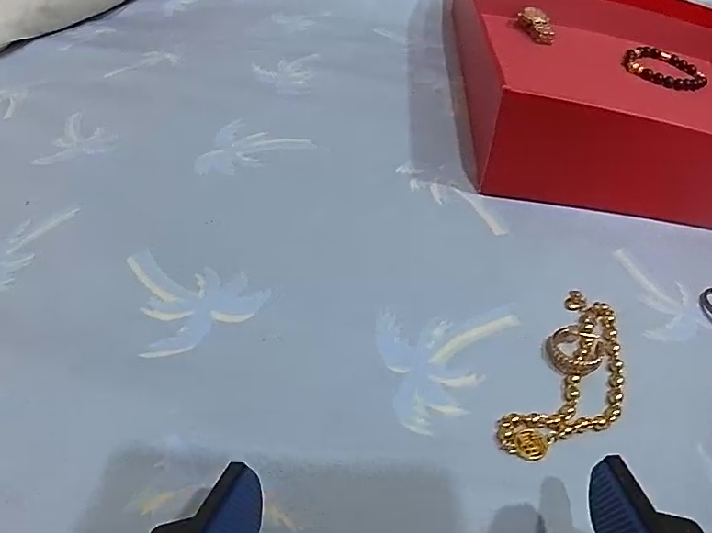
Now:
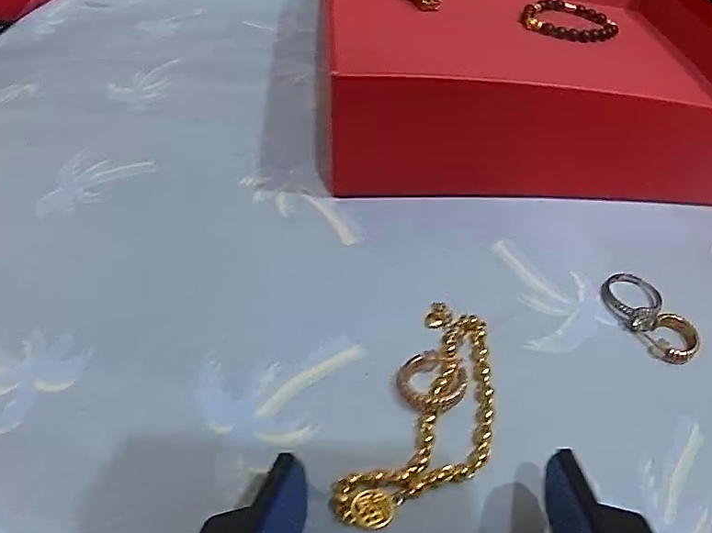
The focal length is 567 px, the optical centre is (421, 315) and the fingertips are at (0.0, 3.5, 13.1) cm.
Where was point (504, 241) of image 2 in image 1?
[623, 250]
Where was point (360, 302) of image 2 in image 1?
[510, 282]
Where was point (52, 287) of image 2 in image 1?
[222, 233]
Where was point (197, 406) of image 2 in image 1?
[376, 349]
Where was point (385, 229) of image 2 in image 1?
[525, 227]
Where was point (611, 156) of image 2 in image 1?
[711, 189]
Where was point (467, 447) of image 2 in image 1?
[603, 405]
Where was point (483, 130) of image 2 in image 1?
[616, 153]
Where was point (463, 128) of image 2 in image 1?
[600, 150]
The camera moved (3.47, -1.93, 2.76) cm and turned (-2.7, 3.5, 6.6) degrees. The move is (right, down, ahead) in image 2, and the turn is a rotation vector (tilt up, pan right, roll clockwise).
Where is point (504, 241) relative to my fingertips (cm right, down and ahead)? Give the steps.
Match in image 1: (623, 250)
Lens distortion: too large to triangulate
Depth by eye: about 18.9 cm
Right of the camera = (x - centre x) * depth / focal length = (504 - 421) * 18.9 / 567 = 2.8 cm
Down from the camera = (y - centre y) * depth / focal length = (241 - 315) * 18.9 / 567 = -2.5 cm
From the fingertips = (right, down, depth) - fingertips = (2.8, -2.5, 18.9) - (0.0, 3.5, 13.1) = (2.8, -6.0, 5.8) cm
If I closed now, would that point be between the fingertips? no
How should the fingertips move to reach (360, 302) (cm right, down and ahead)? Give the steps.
Match in image 1: (510, 282)
Lens distortion: small
Corrected for the turn = (510, 282) rotated by (2.7, -3.5, -6.6) degrees = (469, 247)
Shift in x = 469 - 360 = 109 px
Pixels from centre = 469 - 421 = 48 px
Depth = (focal length * move right - pixels from centre * move ahead) / shift = (567 * 3.47 - 48 * 2.76) / 109 = (1967.49 - 132.48) / 109 = 1835.01 / 109 = 16.8 cm
Right of the camera = (x - centre x) * depth / focal length = (360 - 421) * 16.8 / 567 = -1.8 cm
Down from the camera = (y - centre y) * depth / focal length = (302 - 315) * 16.8 / 567 = -0.4 cm
From the fingertips = (right, down, depth) - fingertips = (-1.8, -0.4, 16.8) - (0.0, 3.5, 13.1) = (-1.8, -3.9, 3.7) cm
If I closed now, would that point be between the fingertips? no
